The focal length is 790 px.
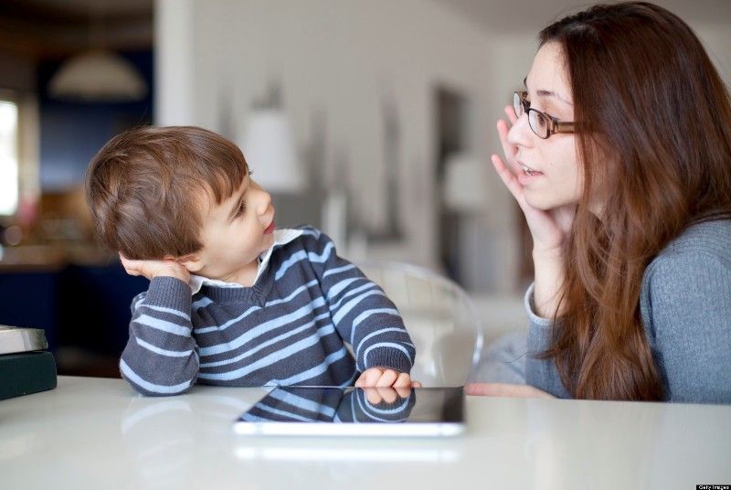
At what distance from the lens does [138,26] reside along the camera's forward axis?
7.97 meters

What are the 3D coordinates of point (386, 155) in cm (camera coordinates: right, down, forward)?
(15, -65, 575)

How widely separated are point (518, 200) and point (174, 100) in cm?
269

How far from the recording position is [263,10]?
4.25 meters

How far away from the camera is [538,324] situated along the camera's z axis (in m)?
1.38

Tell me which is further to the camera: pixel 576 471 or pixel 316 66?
pixel 316 66

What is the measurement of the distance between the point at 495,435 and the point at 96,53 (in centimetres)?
556

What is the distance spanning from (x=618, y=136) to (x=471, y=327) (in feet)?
2.85

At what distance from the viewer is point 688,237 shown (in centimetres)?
112

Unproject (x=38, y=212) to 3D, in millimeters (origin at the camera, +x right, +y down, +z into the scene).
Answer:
(-3354, -333, 8148)

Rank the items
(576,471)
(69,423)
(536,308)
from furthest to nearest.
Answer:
(536,308), (69,423), (576,471)

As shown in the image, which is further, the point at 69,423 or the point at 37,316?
the point at 37,316

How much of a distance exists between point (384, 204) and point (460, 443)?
4965mm

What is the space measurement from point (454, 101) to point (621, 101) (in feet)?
21.1

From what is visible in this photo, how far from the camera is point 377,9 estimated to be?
18.5ft

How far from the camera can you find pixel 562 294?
137cm

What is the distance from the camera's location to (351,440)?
2.42 ft

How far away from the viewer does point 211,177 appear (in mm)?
1104

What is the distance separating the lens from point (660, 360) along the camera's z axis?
3.84 feet

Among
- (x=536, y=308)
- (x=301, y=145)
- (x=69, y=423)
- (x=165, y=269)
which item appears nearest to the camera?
(x=69, y=423)

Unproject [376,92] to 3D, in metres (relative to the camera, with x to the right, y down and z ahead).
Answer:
(0.07, -1.07, 5.56)

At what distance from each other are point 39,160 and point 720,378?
8205 millimetres

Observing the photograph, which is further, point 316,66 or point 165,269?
point 316,66
